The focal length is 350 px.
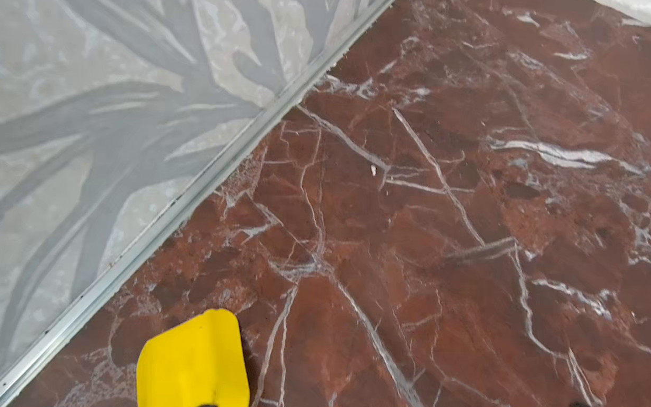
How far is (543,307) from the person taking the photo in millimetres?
224

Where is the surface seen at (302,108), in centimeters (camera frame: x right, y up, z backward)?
(-1.7, 7.9, -33.5)

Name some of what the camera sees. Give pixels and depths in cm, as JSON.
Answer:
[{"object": "yellow shovel", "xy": [191, 362], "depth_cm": 24.0}]

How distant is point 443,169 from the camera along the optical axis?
28.5 cm

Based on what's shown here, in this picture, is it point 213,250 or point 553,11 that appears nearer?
point 213,250

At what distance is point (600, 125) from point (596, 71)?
0.060 meters

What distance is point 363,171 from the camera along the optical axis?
0.977 feet

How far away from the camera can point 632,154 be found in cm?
25.8

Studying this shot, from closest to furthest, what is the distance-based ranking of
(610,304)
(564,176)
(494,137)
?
(610,304) → (564,176) → (494,137)

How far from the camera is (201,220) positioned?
0.996 ft

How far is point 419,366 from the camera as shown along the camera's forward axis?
225 mm

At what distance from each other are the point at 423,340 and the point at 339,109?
201 mm

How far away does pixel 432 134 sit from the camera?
30.1cm

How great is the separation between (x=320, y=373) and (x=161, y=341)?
109 mm

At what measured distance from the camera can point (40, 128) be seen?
272 millimetres

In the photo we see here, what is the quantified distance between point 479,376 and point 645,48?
13.28 inches

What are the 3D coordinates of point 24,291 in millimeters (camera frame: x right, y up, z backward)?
(-224, -65, -315)

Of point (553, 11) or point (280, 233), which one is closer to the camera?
point (280, 233)
